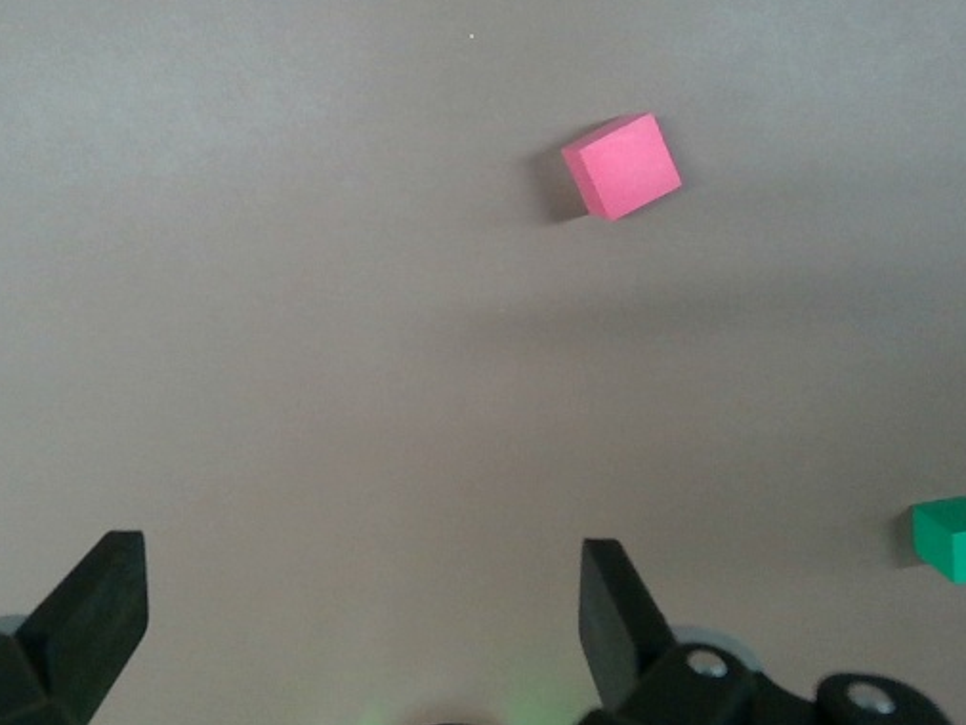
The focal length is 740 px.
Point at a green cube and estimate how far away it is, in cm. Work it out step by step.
Position in the image: (963, 538)
Edge pixels: (962, 498), (962, 582)
Size in the image = 582 − 498 = 84 px
Actual size ≈ 7.3 cm
Depth = focal length × actual size / size in the image = 740 × 7.3 / 84 = 64.3 cm
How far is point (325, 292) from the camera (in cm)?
62.1
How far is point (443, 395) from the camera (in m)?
0.64
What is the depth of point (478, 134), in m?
0.59
